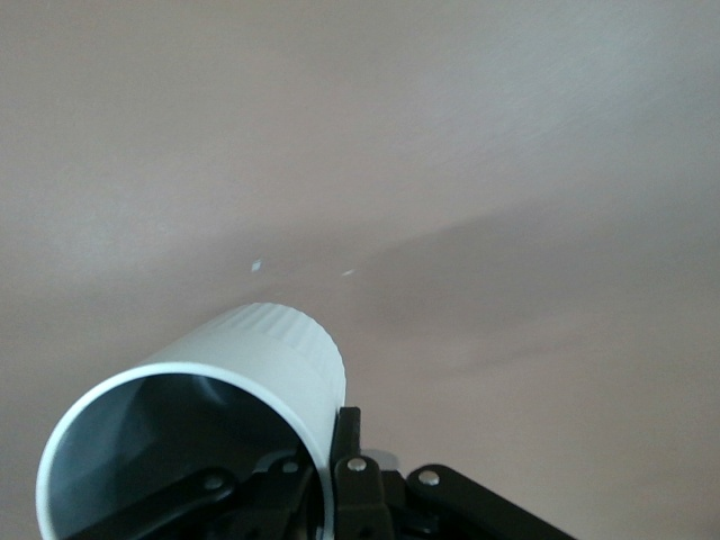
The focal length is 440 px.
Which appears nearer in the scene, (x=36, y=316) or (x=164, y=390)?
(x=164, y=390)

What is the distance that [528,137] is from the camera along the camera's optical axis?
291mm

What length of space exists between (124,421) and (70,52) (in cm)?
27.6

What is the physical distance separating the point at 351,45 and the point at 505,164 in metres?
0.13

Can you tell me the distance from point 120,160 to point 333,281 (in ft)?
0.58

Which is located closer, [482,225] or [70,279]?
[482,225]

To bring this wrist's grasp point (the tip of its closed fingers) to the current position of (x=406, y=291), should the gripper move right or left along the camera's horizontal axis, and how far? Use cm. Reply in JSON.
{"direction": "right", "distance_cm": 4.3}

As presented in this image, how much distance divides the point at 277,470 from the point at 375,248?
0.21 metres

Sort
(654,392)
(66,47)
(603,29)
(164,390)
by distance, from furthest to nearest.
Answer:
(654,392), (66,47), (603,29), (164,390)

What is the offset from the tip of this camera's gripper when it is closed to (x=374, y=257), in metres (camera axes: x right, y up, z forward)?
(0.019, 0.070, 0.152)

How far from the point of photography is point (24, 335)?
1.140 ft

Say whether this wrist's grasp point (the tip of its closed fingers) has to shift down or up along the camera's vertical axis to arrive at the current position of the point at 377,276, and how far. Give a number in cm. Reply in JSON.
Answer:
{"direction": "up", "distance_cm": 5.7}

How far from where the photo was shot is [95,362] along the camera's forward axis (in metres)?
0.35

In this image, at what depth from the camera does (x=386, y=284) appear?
320 millimetres

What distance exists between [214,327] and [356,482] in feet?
0.27

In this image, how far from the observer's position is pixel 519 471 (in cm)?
34.7

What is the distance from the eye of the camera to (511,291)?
315 millimetres

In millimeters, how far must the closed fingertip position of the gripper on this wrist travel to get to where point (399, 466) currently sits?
216

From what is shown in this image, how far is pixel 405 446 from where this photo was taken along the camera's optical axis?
34.8cm

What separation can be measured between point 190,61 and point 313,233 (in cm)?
14.3

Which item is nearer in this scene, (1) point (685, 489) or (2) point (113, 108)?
(2) point (113, 108)

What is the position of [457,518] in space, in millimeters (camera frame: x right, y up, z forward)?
(21, -54, 95)

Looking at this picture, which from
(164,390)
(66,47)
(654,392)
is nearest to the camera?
(164,390)

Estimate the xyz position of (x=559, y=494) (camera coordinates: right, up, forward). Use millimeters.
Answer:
(159, -180, 349)

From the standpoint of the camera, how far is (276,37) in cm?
28.7

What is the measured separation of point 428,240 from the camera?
0.31 m

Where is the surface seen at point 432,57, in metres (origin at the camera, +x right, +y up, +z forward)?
(0.046, 0.140, 0.284)
